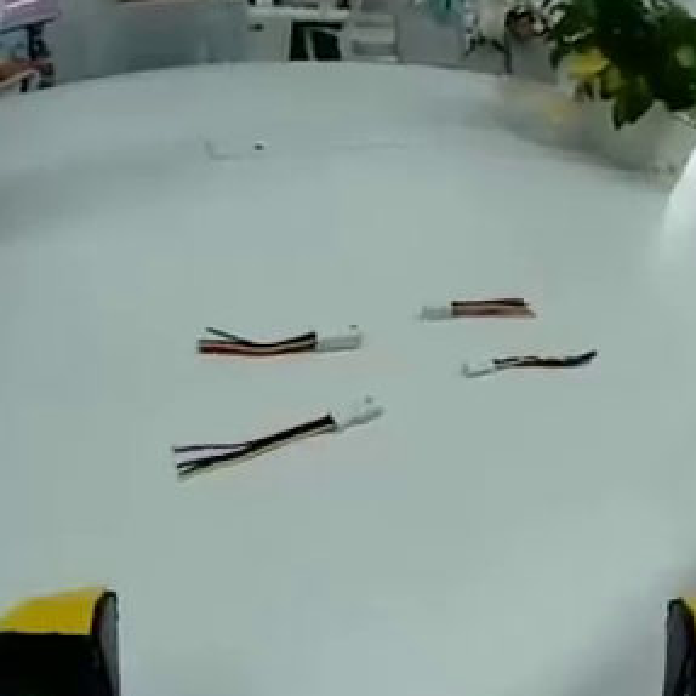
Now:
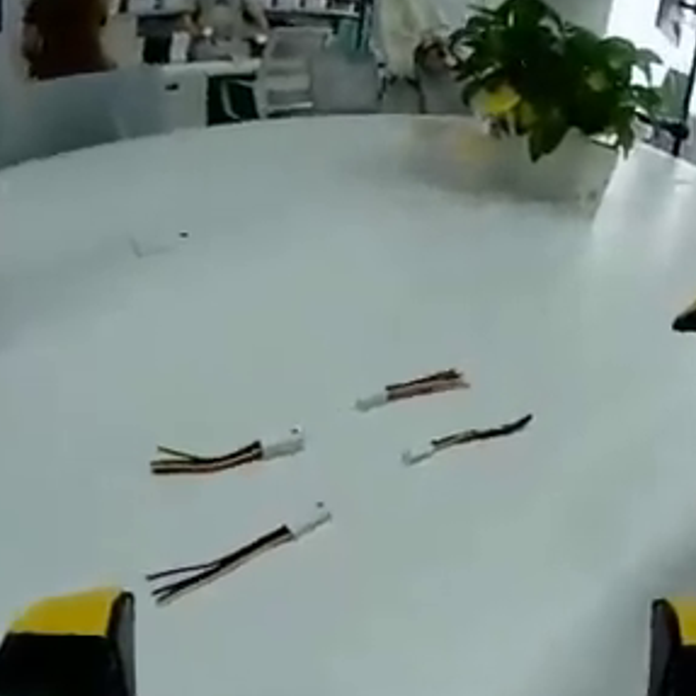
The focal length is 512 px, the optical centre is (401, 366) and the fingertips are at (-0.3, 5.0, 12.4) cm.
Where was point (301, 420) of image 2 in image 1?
[360, 320]
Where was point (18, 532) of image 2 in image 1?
[47, 398]
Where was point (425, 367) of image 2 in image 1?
[492, 291]
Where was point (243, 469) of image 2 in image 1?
[295, 357]
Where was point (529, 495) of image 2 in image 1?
[587, 429]
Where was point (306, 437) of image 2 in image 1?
[364, 336]
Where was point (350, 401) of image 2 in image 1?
[415, 309]
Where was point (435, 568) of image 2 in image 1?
[483, 482]
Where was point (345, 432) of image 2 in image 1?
[405, 337]
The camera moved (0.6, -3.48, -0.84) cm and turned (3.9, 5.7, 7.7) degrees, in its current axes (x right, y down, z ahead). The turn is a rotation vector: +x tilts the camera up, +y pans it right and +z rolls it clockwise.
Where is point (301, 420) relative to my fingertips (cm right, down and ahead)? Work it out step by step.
Match in image 1: (360, 320)
Lens distortion: small
With the camera's turn undone = (360, 320) rotated by (-3.9, -5.7, -7.7) degrees = (305, 364)
Disparity in y = 364 - 420 = -56 px
Pixels from centre = 364 - 366 = -2 px
Depth = (focal length * move down - pixels from centre * move ahead) / disparity = (512 * (-3.48) - (-2) * (-0.84)) / (-56) = (-1781.76 - 1.68) / (-56) = -1783.44 / (-56) = 31.8 cm
Right of the camera = (x - centre x) * depth / focal length = (301 - 401) * 31.8 / 512 = -6.2 cm
Down from the camera = (y - centre y) * depth / focal length = (420 - 366) * 31.8 / 512 = 3.4 cm
Offset = (right, down, depth) - fingertips = (-6.2, 3.4, 31.8) - (-0.3, 5.0, 12.4) = (-5.9, -1.6, 19.4) cm
Between the fingers? no
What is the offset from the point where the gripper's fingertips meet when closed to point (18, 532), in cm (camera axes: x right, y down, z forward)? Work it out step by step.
Match in image 1: (47, 398)
Lens distortion: too large to triangulate
Depth ≈ 20.9 cm
Right of the camera ≈ -20.8 cm
Down from the camera ≈ 9.0 cm
Offset = (right, down, depth) - fingertips = (-20.8, 9.0, 20.9) - (-0.3, 5.0, 12.4) = (-20.5, 4.0, 8.5) cm
Between the fingers? no
